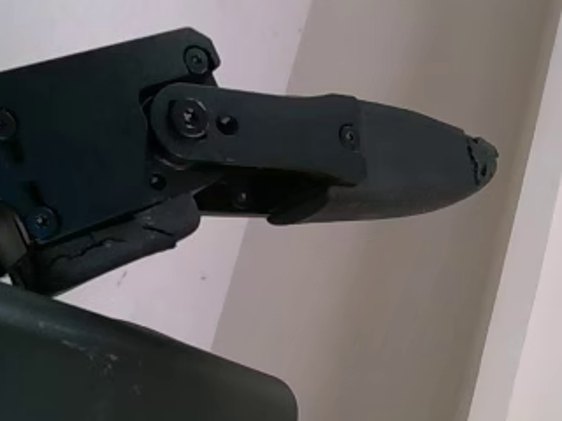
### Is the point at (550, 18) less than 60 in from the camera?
yes

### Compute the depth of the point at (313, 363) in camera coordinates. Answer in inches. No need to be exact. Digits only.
30

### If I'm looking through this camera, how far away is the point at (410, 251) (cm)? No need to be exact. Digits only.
76

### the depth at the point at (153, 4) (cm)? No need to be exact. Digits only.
39

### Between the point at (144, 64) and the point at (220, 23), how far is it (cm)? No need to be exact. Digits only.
42

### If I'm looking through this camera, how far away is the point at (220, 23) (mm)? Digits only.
491

